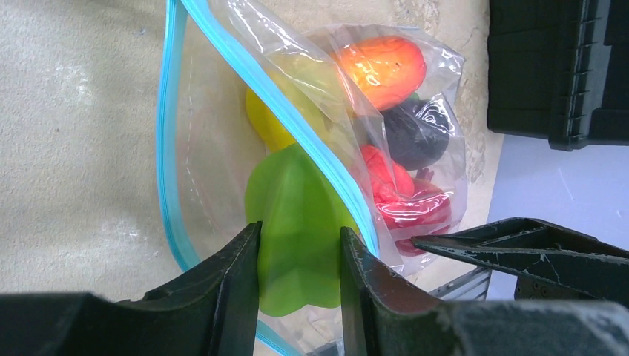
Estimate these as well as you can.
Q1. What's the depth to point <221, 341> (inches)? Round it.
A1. ~3 in

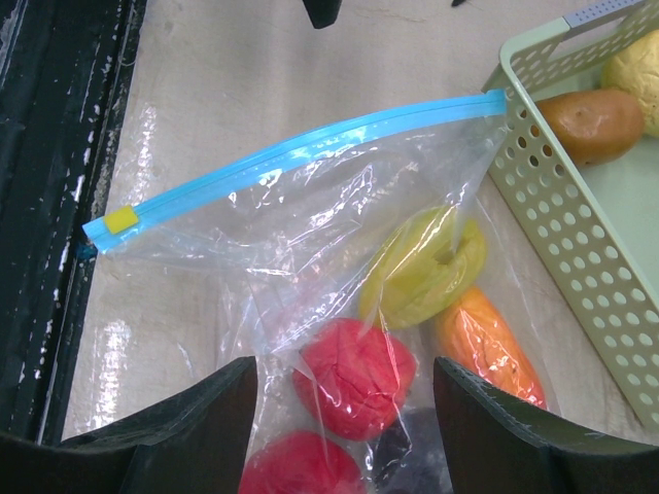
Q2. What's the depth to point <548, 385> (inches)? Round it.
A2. ~12 in

